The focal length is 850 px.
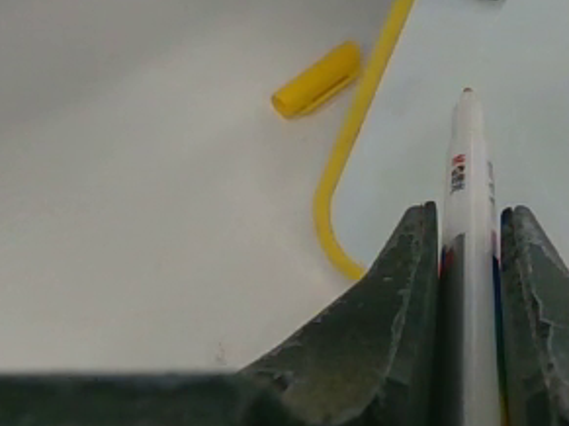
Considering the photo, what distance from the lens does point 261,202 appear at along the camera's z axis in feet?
1.06

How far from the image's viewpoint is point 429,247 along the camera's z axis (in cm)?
11.9

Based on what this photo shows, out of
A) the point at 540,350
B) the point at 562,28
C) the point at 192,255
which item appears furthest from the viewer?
the point at 192,255

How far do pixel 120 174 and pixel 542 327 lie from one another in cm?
25.2

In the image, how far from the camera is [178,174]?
1.068 feet

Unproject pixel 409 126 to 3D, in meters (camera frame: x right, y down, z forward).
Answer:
(0.040, -0.028, 0.266)

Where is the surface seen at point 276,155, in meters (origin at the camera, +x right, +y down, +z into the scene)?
(-0.002, -0.022, 0.332)

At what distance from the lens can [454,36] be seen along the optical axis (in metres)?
0.25

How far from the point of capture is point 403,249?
118 millimetres

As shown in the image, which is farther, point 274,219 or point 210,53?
point 210,53

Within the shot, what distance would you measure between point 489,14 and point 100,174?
0.15 metres

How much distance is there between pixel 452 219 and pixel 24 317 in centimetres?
19.0

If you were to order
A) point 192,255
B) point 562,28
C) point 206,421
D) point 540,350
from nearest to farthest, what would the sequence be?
point 206,421
point 540,350
point 562,28
point 192,255

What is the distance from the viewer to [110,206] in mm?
318

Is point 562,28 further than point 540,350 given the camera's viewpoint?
Yes

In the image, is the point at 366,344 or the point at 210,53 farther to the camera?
the point at 210,53

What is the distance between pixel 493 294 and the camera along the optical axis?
12.1 cm

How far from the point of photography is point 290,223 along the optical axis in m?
0.32

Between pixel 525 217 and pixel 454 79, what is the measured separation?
0.13m

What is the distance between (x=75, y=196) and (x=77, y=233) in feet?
0.05

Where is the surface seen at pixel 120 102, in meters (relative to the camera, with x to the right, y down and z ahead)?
(-0.060, -0.043, 0.339)

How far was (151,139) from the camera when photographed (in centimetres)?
33.2

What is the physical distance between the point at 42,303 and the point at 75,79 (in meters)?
0.09
